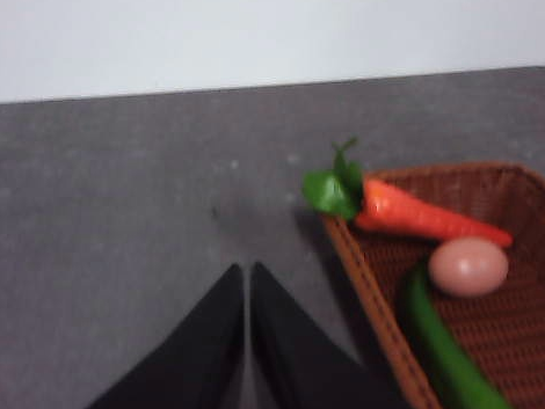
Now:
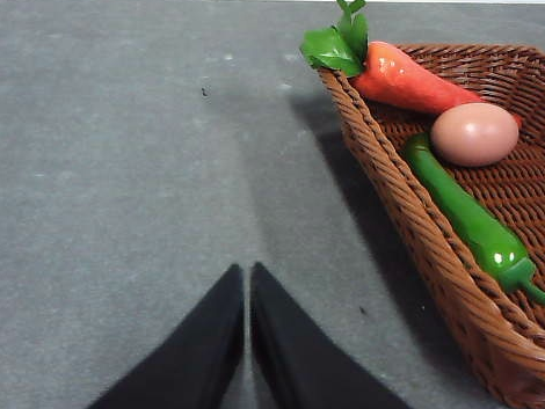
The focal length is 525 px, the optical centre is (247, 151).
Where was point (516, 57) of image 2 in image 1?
[504, 174]
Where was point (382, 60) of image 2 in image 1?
[377, 200]
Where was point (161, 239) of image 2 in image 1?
hidden
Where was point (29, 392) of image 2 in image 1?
out of view
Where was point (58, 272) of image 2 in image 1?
out of view
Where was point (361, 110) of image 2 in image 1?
[360, 266]
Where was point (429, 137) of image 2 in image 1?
[426, 270]
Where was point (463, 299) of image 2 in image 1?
out of view
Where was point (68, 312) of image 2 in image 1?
out of view
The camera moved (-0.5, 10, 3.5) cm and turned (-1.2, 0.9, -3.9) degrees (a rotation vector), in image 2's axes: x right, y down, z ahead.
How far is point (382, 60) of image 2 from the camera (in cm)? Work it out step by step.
Same point in image 1: (377, 200)
Lens distortion: small
With the camera's turn undone = (377, 200) rotated by (1.2, -0.9, 3.9) degrees = (365, 197)
Disparity in y = 197 − 60 = 137 px
Pixels from centre = 197 − 151 = 46 px
Depth = (focal length × move down − pixels from centre × move ahead) ÷ disparity = (525 × 10 − 46 × 3.5) ÷ 137 = (5250 − 161) ÷ 137 = 5089 ÷ 137 = 37.1 cm
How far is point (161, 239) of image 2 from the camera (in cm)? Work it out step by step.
Same point in image 1: hidden, so can't triangulate
Depth ≈ 31.1 cm
